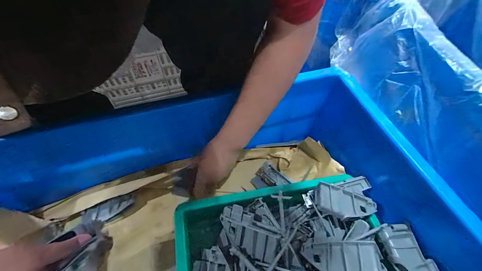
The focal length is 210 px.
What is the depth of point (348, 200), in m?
0.33
